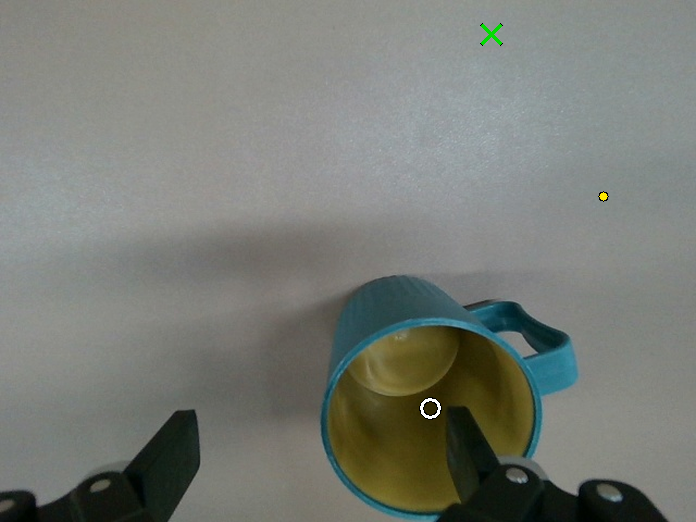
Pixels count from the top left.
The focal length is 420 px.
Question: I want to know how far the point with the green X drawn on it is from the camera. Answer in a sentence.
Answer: The depth at the point with the green X drawn on it is 21.7 cm.

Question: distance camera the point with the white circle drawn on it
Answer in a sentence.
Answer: Seen from the camera, the point with the white circle drawn on it lies at a depth of 23.2 cm.

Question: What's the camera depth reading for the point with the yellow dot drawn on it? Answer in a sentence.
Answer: The point with the yellow dot drawn on it sits 23.1 cm from the camera.

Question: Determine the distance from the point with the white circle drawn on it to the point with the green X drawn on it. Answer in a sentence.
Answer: The Euclidean distance from the point with the white circle drawn on it to the point with the green X drawn on it measures 20.2 cm.

